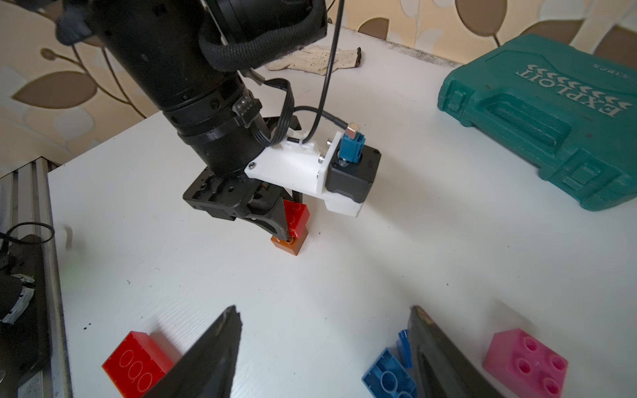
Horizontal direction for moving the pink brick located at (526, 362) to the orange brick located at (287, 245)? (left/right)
Left.

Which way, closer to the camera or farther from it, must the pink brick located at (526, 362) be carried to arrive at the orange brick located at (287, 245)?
Farther.

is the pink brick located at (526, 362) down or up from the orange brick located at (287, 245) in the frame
Down.

